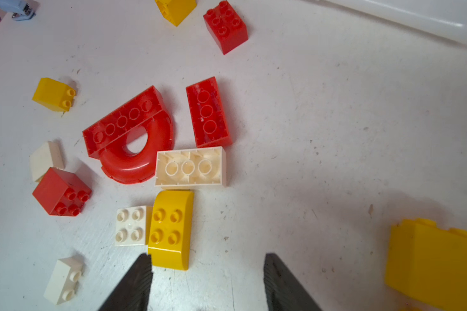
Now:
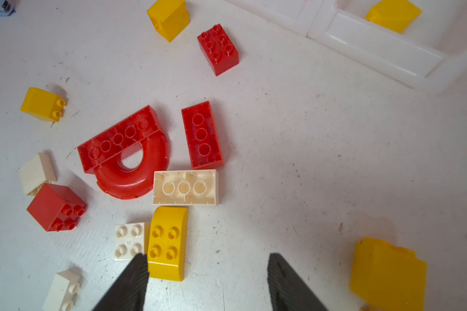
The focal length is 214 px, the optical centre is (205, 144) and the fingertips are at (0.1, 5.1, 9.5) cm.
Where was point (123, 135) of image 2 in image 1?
[127, 117]
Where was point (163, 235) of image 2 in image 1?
[165, 219]
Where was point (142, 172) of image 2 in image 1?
[146, 155]
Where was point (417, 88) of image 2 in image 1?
[460, 41]
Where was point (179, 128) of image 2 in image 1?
[184, 109]
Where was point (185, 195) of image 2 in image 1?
[189, 175]
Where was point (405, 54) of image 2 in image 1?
[442, 2]
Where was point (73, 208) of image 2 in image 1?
[77, 192]
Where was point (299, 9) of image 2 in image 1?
out of view
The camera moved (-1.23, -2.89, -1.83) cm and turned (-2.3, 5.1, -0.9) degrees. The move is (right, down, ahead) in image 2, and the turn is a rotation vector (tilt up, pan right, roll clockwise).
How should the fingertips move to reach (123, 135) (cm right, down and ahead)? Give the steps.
In image 1: (127, 117)
Lens distortion: small
Without the rotation = (127, 117) rotated by (2.3, -5.1, 0.9) degrees = (105, 106)
Shift in y = 106 - 135 = -29 px
Pixels from centre = 106 - 144 = -38 px
Depth = (focal length * move down - pixels from centre * move ahead) / shift = (214 * (-2.89) - (-38) * (-1.83)) / (-29) = (-618.46 - 69.54) / (-29) = -688 / (-29) = 23.7 cm
Right of the camera = (x - centre x) * depth / focal length = (123 - 205) * 23.7 / 214 = -9.1 cm
Down from the camera = (y - centre y) * depth / focal length = (135 - 144) * 23.7 / 214 = -1.0 cm
Offset = (right, down, depth) - fingertips = (-9.1, -1.0, 23.7) - (0.1, 5.1, 9.5) = (-9.2, -6.1, 14.2) cm
Between the fingers? no
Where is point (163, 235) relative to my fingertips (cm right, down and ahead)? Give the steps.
In image 1: (165, 219)
Lens distortion: small
Without the rotation = (165, 219) rotated by (2.3, -5.1, 0.9) degrees = (144, 210)
Shift in y = 210 - 235 = -25 px
Pixels from centre = 210 - 144 = 66 px
Depth = (focal length * move down - pixels from centre * move ahead) / shift = (214 * (-2.89) - 66 * (-1.83)) / (-25) = (-618.46 - (-120.78)) / (-25) = -497.68 / (-25) = 19.9 cm
Right of the camera ≈ -3.9 cm
Down from the camera ≈ 8.0 cm
Offset = (right, down, depth) - fingertips = (-3.9, 8.0, 19.9) - (0.1, 5.1, 9.5) = (-4.0, 2.9, 10.4) cm
Between the fingers? no
